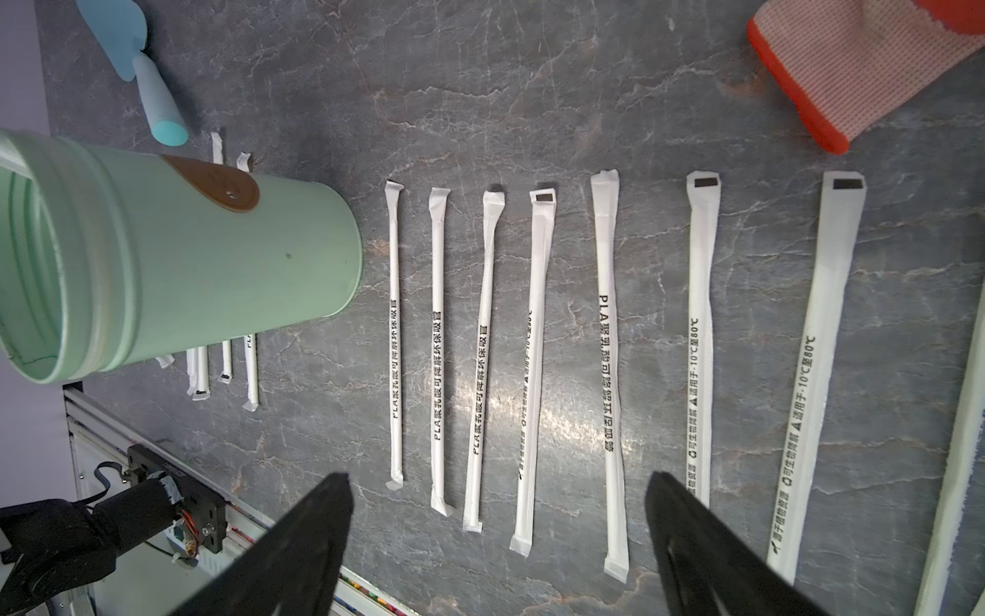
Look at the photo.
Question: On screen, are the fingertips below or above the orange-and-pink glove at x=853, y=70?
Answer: Below.

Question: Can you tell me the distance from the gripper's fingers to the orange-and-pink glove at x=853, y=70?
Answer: 21.3 cm.

